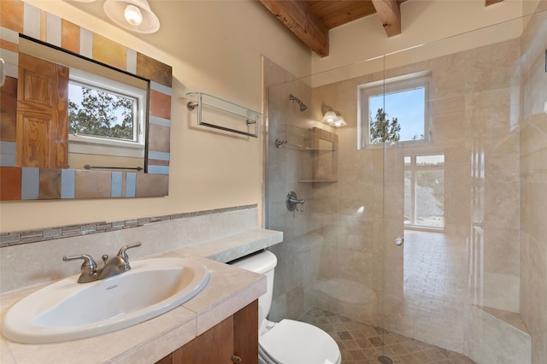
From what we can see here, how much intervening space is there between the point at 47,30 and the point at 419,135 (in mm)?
2141

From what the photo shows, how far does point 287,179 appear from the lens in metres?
2.08

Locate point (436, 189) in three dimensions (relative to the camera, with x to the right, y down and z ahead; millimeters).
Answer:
(1204, 54, 1799)

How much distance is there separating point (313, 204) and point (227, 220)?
906 mm

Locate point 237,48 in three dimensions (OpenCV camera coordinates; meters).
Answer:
(-0.25, -0.91, 1.66)

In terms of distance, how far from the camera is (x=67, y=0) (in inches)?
36.0

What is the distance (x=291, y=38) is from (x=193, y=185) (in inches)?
68.4

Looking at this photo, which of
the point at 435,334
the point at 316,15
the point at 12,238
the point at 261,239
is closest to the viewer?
the point at 12,238

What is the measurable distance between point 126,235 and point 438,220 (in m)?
2.00

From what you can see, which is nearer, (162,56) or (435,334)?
(162,56)

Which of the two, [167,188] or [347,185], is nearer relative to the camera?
[167,188]

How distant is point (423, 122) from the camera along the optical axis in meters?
1.82

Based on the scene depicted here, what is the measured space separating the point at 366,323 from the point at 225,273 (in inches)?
64.3

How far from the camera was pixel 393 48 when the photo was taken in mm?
2166

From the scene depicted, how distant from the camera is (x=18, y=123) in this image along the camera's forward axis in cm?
79

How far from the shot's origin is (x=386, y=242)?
1945mm

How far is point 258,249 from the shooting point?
4.91 ft

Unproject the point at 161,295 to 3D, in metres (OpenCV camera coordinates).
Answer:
(-0.43, 0.43, 0.92)

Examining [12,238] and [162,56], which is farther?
[162,56]

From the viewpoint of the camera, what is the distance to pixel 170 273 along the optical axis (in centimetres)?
95

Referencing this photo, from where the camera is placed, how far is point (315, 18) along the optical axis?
2.29m

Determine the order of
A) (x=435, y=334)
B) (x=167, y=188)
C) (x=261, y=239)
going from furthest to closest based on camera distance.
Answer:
(x=435, y=334)
(x=261, y=239)
(x=167, y=188)

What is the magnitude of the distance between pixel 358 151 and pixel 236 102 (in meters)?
1.06
